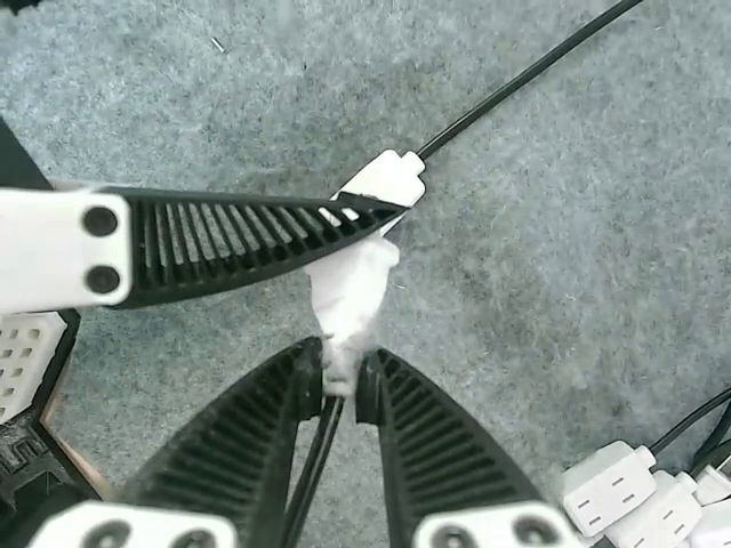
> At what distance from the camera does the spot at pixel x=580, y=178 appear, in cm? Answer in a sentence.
Relative to the camera, the spot at pixel x=580, y=178 sits at a depth of 27.0 cm.
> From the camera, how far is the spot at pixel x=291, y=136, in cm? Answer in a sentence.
The range from the camera to the spot at pixel x=291, y=136 is 25.5 cm.
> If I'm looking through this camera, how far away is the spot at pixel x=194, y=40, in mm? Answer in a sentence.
From the viewpoint of this photo, the spot at pixel x=194, y=40 is 245 mm away.
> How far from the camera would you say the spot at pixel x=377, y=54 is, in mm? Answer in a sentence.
The distance from the camera to the spot at pixel x=377, y=54 is 253 mm.
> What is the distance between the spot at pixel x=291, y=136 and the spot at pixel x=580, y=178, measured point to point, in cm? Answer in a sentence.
The spot at pixel x=291, y=136 and the spot at pixel x=580, y=178 sit about 15.1 cm from each other.
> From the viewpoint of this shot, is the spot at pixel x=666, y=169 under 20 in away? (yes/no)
yes
